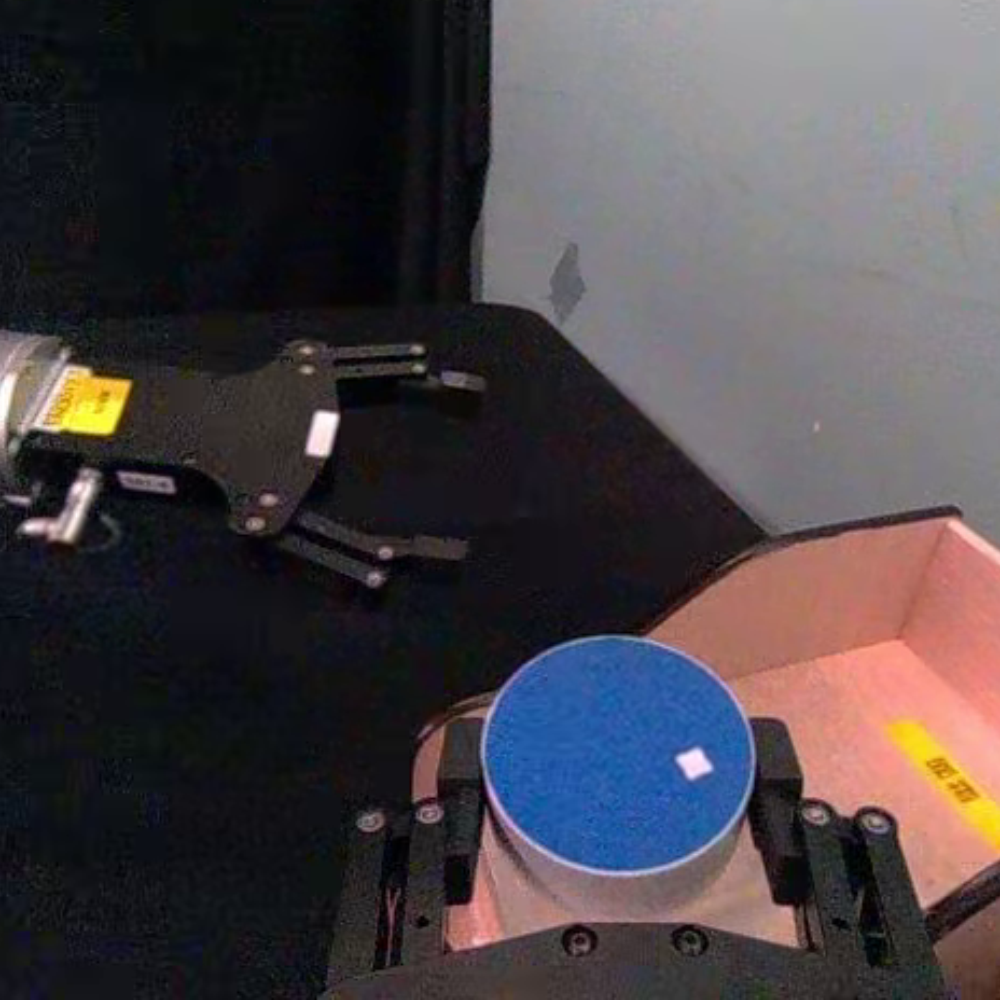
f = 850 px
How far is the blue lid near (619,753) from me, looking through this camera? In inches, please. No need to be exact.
6 inches
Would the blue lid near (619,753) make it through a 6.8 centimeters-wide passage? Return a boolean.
true
